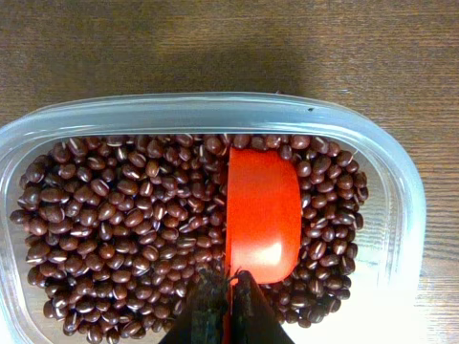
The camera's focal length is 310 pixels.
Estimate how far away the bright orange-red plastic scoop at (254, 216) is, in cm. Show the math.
True size: about 2.9 cm
Endpoints: (226, 216), (301, 218)
Size in pixels = sqrt((301 - 226)^2 + (218 - 216)^2) = 75 px
Depth = focal length * true size / size in pixels = 310 * 2.9 / 75 = 12.0 cm
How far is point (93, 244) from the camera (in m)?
0.125
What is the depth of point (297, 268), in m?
0.138
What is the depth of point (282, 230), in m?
0.114
